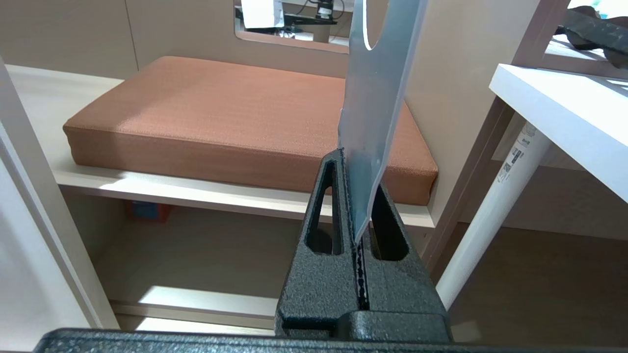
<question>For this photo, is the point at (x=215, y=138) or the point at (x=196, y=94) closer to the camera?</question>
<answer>The point at (x=215, y=138).</answer>
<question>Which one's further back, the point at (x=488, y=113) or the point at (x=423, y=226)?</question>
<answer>The point at (x=423, y=226).</answer>
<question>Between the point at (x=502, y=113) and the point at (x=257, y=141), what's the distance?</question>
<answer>About 0.396 m.</answer>
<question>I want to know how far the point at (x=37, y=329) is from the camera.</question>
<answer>About 0.626 m.</answer>
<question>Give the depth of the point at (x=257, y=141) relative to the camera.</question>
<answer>About 0.574 m.</answer>
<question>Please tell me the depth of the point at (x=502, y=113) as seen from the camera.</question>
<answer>About 0.457 m.</answer>
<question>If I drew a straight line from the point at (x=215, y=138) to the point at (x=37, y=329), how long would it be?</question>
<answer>About 0.533 m.</answer>
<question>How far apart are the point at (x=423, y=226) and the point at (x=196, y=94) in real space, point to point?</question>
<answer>About 0.553 m.</answer>
